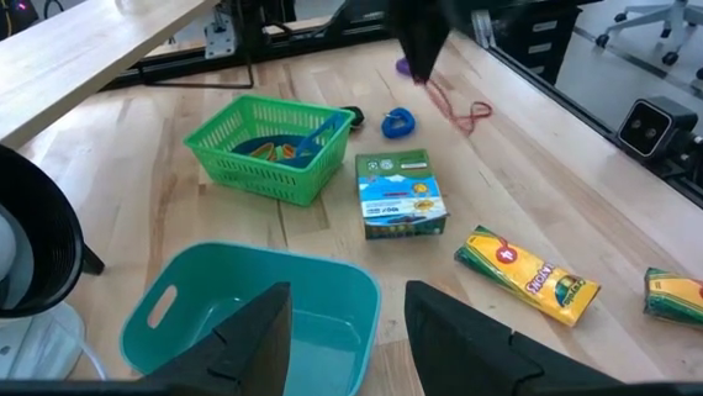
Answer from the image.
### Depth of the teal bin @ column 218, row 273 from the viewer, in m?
0.308 m

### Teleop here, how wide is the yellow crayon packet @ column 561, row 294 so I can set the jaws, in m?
0.033 m

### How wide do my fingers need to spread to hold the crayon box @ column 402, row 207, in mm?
71 mm

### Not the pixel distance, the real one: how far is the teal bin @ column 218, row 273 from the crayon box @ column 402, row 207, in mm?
165 mm

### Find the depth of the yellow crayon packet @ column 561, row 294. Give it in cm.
27.9 cm

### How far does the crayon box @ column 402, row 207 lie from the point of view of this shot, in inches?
13.7 in

